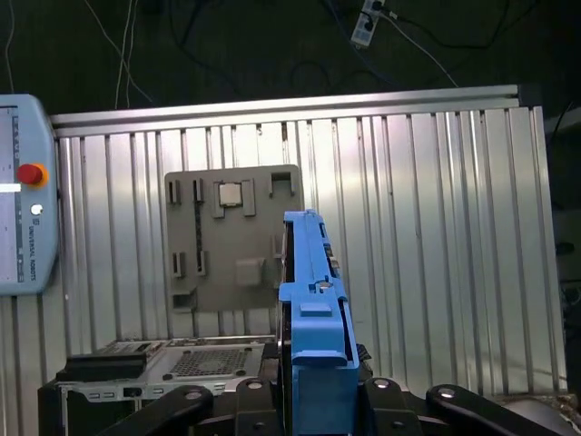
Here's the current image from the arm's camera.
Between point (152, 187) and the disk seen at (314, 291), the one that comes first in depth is the disk seen at (314, 291).
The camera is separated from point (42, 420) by 37.7 cm.
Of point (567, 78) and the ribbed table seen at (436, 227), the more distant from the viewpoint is point (567, 78).
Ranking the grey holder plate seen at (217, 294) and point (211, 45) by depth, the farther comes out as point (211, 45).
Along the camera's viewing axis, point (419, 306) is 56.4 cm out.
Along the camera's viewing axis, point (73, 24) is 141.6 cm out.
